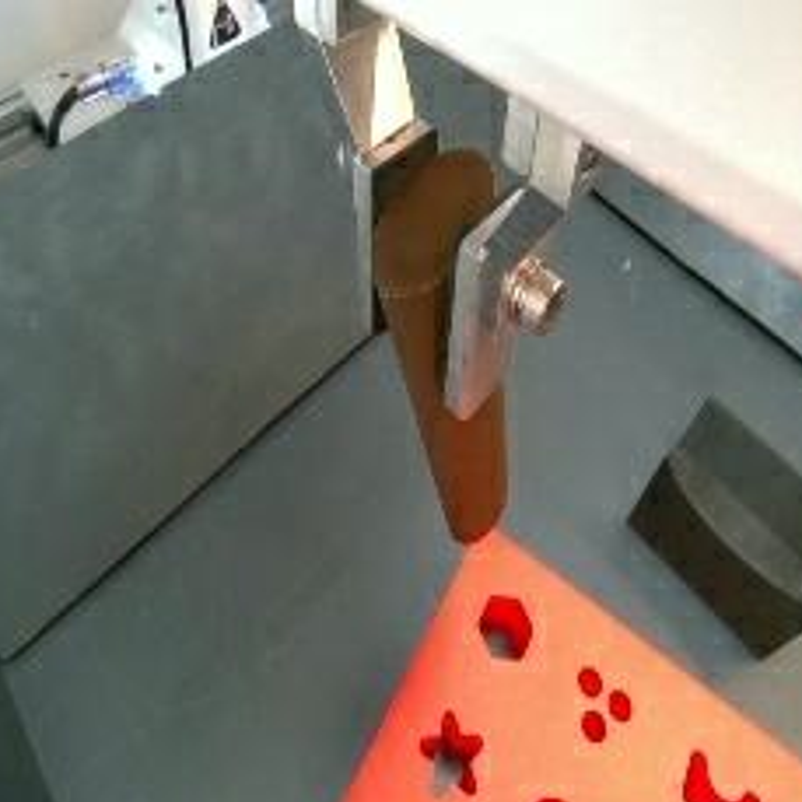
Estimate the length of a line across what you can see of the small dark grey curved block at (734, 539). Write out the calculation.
Actual span ≈ 11.0 cm
Endpoints: (690, 584), (797, 477)
Apparent span = √((797 - 690)² + (584 - 477)²) = 151 px
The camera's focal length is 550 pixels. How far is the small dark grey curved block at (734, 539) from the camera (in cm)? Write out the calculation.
Depth = focal length × actual span / apparent span = 550 × 11.0 / 151 = 40.1 cm
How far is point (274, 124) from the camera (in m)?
0.444
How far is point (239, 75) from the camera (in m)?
0.427
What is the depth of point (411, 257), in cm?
12.5
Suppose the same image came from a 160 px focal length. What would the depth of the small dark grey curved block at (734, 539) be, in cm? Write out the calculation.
Depth = focal length × actual span / apparent span = 160 × 11.0 / 151 = 11.7 cm
